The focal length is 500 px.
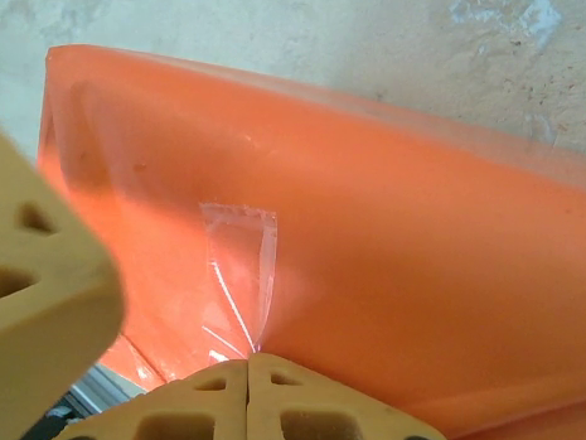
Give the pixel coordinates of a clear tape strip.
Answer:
(240, 267)

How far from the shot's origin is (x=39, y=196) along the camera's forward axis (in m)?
0.070

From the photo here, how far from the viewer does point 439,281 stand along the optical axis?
0.069 m

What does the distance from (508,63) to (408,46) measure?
0.142 feet

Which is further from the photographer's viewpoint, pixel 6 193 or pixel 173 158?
pixel 173 158

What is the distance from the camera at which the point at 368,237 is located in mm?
74

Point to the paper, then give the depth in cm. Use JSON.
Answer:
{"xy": [454, 267], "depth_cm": 6.8}

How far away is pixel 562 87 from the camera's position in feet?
0.632

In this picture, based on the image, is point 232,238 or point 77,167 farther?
point 77,167

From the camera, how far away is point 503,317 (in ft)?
0.214

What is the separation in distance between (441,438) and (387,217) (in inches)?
1.17

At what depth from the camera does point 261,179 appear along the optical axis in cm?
8.3

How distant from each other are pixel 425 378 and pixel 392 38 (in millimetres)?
189

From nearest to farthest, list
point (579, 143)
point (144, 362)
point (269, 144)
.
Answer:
point (269, 144)
point (144, 362)
point (579, 143)

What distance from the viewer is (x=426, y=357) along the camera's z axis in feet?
0.237

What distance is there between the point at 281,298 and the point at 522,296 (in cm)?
3.7

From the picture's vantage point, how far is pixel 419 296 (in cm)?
7.1

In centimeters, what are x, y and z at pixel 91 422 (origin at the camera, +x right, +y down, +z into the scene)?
(-2.8, 2.8, 6.7)

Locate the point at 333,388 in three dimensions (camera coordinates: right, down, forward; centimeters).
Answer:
(0.6, 2.6, 7.9)
